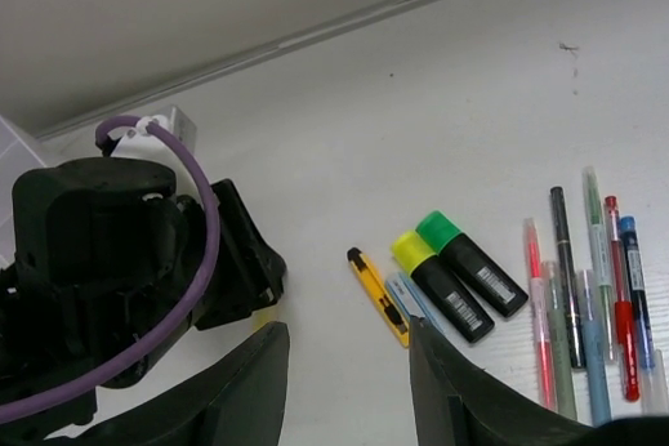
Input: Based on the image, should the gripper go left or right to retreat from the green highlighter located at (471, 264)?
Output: left
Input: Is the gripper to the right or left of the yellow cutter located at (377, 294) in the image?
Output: left
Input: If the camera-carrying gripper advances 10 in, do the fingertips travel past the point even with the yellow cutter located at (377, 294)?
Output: yes
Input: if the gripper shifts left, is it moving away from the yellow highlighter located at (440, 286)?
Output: yes
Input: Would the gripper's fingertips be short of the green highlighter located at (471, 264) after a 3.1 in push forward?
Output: yes
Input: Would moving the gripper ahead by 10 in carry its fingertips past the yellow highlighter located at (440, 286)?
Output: yes
